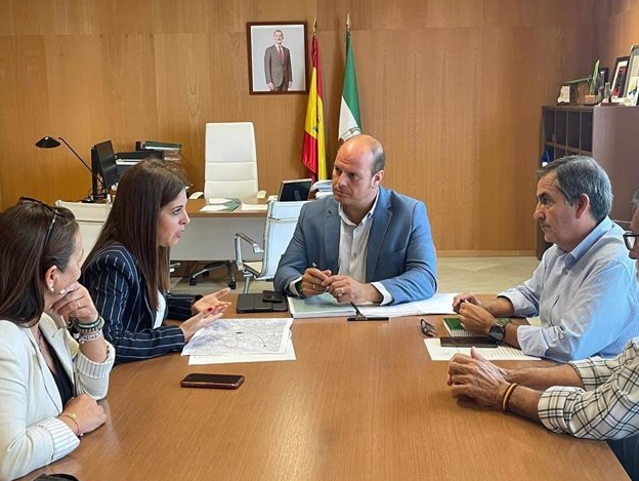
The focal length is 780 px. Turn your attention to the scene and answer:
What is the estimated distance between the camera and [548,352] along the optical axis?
2.26 m

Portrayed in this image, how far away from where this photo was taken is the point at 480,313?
2453 millimetres

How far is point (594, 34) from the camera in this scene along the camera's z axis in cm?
713

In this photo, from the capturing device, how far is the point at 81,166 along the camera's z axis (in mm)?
7509

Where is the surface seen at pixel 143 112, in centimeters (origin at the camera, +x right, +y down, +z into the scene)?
(-166, -121, 737)

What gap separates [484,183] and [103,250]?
220 inches

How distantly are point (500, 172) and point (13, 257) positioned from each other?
6.22 metres

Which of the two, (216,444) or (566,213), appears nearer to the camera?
(216,444)

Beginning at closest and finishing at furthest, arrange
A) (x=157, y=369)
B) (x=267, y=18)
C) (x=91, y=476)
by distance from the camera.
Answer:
(x=91, y=476)
(x=157, y=369)
(x=267, y=18)

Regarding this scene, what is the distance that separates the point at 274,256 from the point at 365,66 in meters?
2.97

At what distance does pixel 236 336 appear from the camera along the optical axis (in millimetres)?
2470

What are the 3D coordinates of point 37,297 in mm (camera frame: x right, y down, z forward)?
(-613, 125, 1696)

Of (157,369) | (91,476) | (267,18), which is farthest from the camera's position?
(267,18)

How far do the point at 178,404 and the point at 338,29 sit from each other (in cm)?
581

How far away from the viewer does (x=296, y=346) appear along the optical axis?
240 centimetres

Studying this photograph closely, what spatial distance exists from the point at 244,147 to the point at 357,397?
16.2ft

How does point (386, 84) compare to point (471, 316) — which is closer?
point (471, 316)

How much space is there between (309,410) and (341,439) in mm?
179

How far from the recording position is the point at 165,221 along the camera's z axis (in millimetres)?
2437

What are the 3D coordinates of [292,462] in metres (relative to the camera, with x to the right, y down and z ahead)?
(-0.06, 0.46, 1.64)

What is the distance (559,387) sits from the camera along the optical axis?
1889 mm

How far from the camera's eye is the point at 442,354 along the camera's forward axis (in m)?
2.30

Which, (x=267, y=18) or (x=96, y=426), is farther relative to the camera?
(x=267, y=18)
